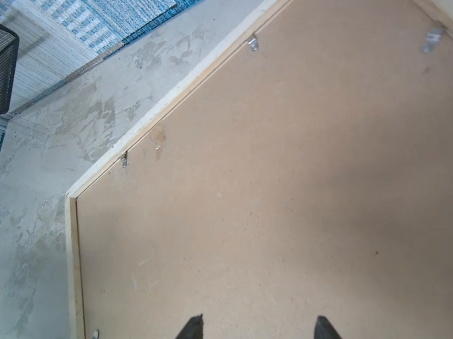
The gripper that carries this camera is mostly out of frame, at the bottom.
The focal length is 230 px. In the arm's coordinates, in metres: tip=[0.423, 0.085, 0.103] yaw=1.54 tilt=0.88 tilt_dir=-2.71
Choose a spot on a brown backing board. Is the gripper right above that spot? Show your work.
Brown backing board: at (352, 185)
Spot straight below the gripper: (311, 308)
Offset right in the picture: about 0.037 m
Offset up in the picture: about 0.079 m
Picture right, in the arm's axes = (cos(yaw), sin(yaw)) = (cos(1.54), sin(1.54)) = (0.031, 1.000)
Picture up, in the arm's axes = (-sin(yaw), cos(yaw)) = (-1.000, 0.031)
Move = offset right * picture right + offset up * picture up = 0.037 * (0.031, 1.000) + 0.079 * (-1.000, 0.031) = (-0.078, 0.039) m
Target = tip + move = (0.423, 0.085) + (-0.078, 0.039) = (0.345, 0.124) m
Distance to move = sqrt((-0.078)^2 + 0.039^2) = 0.087 m
Lined up (within 0.02 m)? 0.087 >= 0.02, so no
